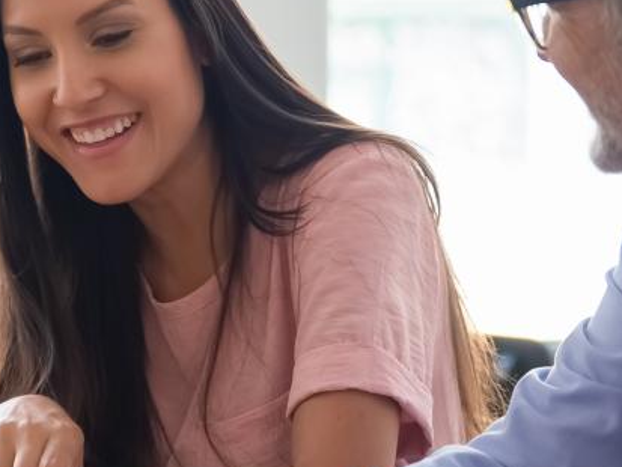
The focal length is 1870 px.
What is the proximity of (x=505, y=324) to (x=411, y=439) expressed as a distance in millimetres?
3396

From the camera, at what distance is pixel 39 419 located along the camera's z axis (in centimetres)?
169

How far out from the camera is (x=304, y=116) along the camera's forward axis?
2.20m

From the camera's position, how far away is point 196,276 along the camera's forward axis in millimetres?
2168

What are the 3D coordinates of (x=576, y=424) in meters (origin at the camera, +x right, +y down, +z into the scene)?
(0.23, 0.16, 1.60)

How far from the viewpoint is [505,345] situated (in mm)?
2648

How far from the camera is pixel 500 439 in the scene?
161 centimetres

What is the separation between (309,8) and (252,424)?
8.42 feet

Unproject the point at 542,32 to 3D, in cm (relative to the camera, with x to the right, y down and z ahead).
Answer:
(18, -16, 147)

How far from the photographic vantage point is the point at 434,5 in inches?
199

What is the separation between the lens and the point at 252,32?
86.2 inches

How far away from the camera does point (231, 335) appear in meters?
2.10

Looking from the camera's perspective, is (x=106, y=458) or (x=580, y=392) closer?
(x=580, y=392)

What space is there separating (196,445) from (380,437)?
0.26 metres

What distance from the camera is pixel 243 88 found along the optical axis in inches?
85.1

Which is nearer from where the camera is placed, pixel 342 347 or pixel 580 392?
pixel 580 392

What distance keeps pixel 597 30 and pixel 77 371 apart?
2.89ft

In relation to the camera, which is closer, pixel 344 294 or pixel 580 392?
pixel 580 392

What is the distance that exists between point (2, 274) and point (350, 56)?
297 centimetres

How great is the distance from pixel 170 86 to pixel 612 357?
27.2 inches

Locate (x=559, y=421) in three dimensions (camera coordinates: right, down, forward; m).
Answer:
(0.21, 0.16, 1.60)
